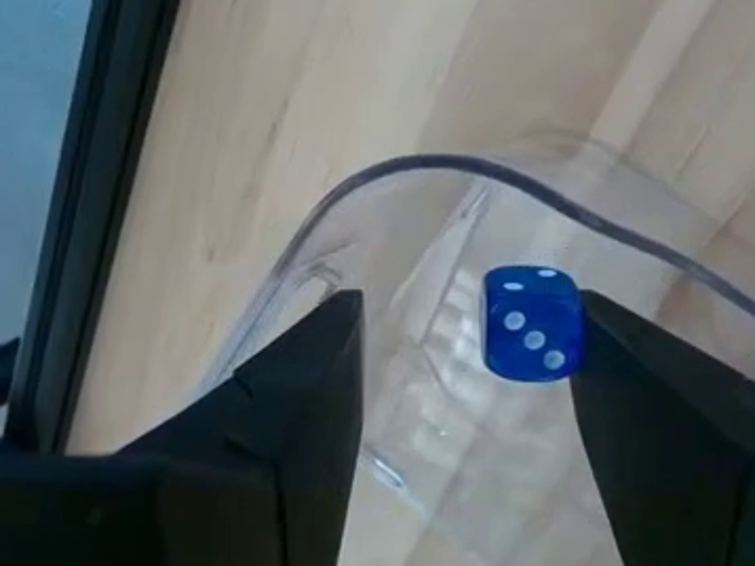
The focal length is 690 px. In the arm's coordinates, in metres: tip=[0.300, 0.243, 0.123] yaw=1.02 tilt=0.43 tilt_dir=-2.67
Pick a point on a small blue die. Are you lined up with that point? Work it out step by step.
Small blue die: pixel (532, 324)
Spot straight below the gripper: (557, 219)
Offset right in the picture ≈ 0.012 m, ignoring height (the point only appears left of the landing spot because of the viewpoint)
Offset up in the picture ≈ 0.003 m
Picture right, in the arm's axes = (cos(yaw), sin(yaw)) = (cos(1.02), sin(1.02)) = (0.523, 0.852)
Picture up, in the arm's axes = (-sin(yaw), cos(yaw)) = (-0.852, 0.523)
Move = offset right × picture right + offset up × picture up = 0.012 × (0.523, 0.852) + 0.003 × (-0.852, 0.523) = (0.004, 0.012) m
New position = tip + move = (0.300, 0.243) + (0.004, 0.012) = (0.304, 0.255) m
Distance to move = √(0.004² + 0.012²) = 0.013 m
Lined up (within 0.02 m)? 0.013 < 0.02, so yes
